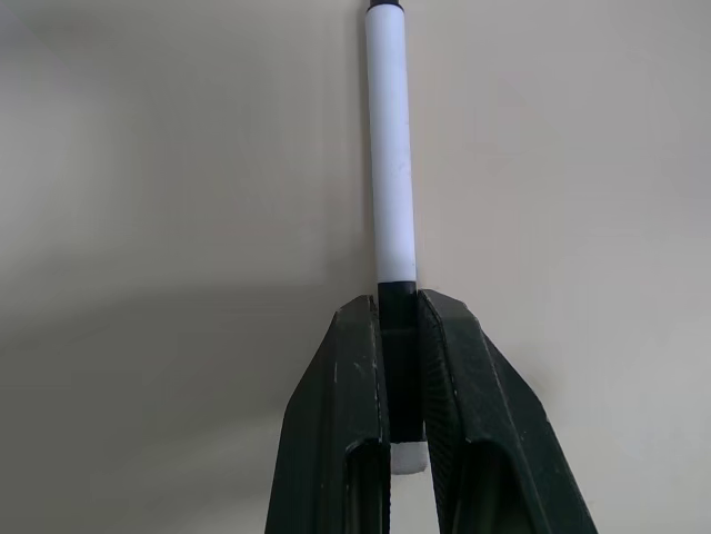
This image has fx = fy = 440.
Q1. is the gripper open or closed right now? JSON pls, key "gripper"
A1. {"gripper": "closed"}

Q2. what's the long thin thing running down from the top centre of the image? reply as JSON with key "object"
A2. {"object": "marker"}

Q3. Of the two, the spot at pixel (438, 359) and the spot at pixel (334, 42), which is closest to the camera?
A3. The spot at pixel (438, 359).

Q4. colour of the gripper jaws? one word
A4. Black

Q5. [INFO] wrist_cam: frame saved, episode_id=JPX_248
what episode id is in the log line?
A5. JPX_248

